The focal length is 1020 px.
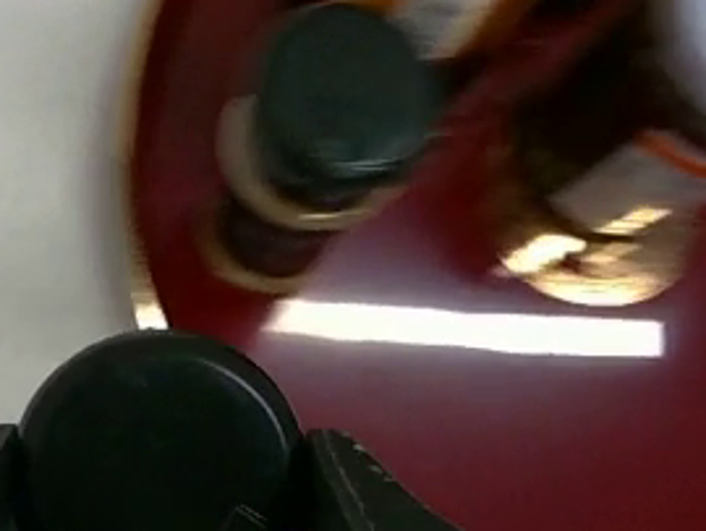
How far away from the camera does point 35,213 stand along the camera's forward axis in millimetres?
298

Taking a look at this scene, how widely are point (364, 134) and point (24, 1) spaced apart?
0.16 metres

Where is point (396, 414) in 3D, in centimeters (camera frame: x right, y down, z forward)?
(1.2, 4.5, 30.9)

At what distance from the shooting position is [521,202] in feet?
1.10

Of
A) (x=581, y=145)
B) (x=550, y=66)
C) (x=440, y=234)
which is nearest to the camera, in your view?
(x=581, y=145)

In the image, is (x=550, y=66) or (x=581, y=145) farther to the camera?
(x=550, y=66)

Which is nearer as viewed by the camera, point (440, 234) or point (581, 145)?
point (581, 145)

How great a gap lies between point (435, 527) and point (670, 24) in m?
0.19

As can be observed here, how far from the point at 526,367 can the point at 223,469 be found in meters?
0.21

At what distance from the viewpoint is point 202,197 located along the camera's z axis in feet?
1.00

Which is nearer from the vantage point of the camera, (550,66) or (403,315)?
(403,315)

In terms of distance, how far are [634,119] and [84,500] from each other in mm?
200

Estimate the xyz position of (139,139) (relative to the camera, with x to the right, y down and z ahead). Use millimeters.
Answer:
(-62, -36, 293)

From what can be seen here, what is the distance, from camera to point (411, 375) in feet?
1.03

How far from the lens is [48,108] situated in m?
0.31

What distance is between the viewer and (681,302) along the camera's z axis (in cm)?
34.3

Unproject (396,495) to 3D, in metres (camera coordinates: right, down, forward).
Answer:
(0.005, 0.026, 0.114)

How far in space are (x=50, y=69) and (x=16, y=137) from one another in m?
0.03

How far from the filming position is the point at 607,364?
0.33 m

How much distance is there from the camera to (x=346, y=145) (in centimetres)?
21.0

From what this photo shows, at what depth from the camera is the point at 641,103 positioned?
0.906 feet

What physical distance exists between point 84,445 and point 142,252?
0.508 feet

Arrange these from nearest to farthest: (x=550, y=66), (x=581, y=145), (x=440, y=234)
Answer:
(x=581, y=145), (x=440, y=234), (x=550, y=66)
